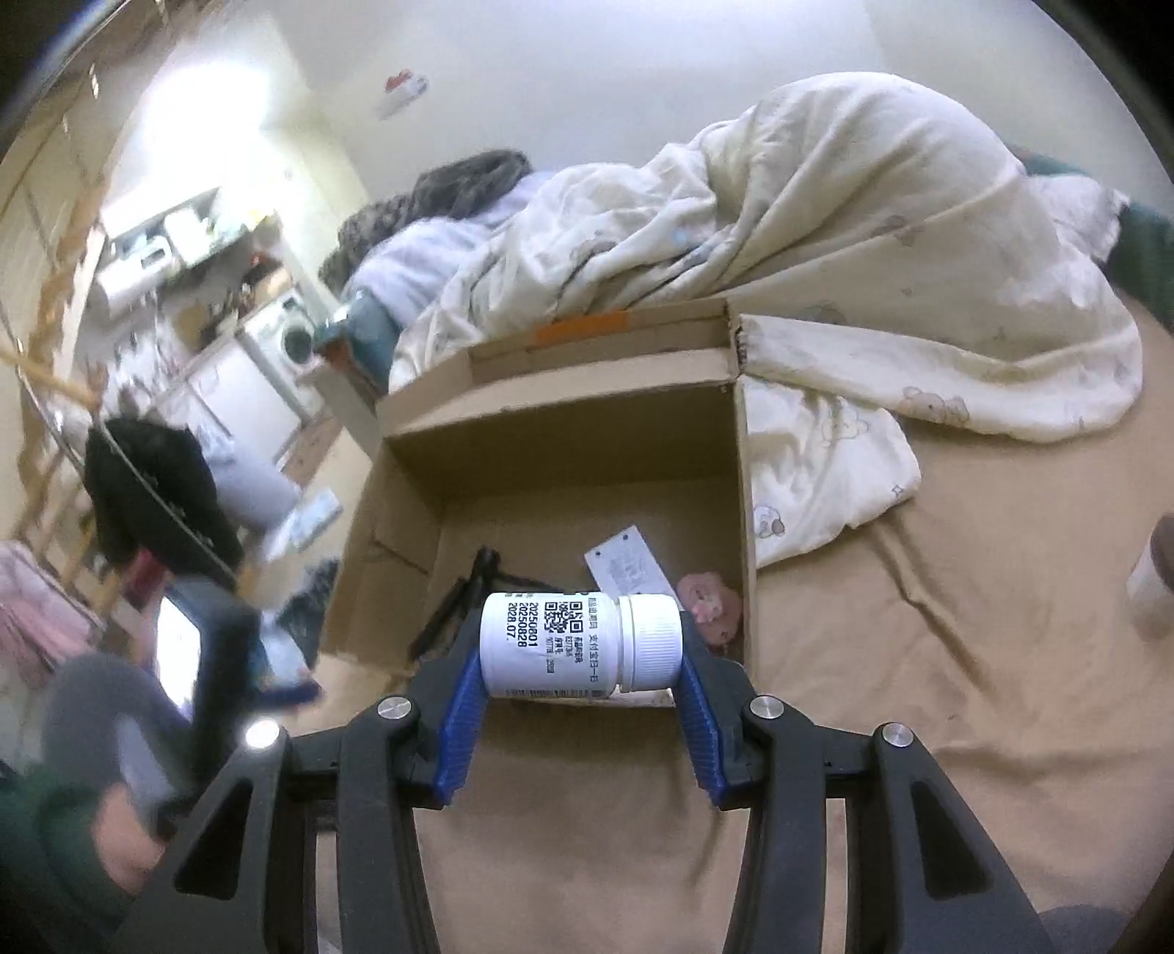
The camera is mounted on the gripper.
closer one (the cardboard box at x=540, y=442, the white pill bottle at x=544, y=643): the white pill bottle
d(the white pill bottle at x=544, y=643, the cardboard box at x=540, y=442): 25.2 centimetres
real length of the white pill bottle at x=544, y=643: 4.7 centimetres
